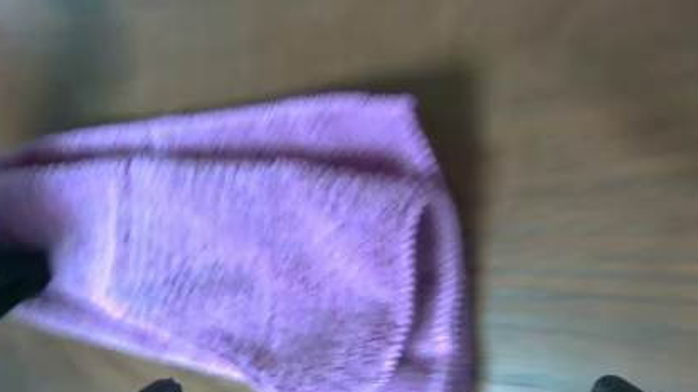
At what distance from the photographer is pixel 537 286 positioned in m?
0.167

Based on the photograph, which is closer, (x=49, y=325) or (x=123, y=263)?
(x=123, y=263)

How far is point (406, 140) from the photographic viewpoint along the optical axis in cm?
19.5

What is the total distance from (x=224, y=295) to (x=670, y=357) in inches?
6.93

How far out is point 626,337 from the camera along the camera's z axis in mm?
151

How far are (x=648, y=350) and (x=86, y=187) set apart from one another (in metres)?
0.275

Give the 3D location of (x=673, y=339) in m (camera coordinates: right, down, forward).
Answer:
(0.090, 0.040, 0.144)

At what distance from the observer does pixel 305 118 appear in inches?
8.79

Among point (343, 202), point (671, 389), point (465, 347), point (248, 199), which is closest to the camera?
point (671, 389)

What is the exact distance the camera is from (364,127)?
20.7cm

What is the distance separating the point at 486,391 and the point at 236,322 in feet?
0.377

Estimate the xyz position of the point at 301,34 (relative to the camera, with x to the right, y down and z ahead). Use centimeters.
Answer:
(-1.9, -6.7, 23.0)

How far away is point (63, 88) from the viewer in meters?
0.341

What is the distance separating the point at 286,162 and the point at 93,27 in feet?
0.580

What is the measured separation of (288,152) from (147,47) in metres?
0.118

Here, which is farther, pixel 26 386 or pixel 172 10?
pixel 26 386

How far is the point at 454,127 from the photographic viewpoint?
0.612 ft

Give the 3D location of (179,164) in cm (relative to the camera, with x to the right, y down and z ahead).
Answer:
(-7.9, -1.5, 26.3)

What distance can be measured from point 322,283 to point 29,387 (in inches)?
10.10

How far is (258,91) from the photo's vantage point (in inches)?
9.58

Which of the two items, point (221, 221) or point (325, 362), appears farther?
point (221, 221)

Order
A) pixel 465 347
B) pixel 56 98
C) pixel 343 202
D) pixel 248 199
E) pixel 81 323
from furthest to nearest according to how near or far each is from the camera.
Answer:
pixel 56 98 > pixel 81 323 > pixel 248 199 > pixel 343 202 > pixel 465 347

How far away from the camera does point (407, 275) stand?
0.186m
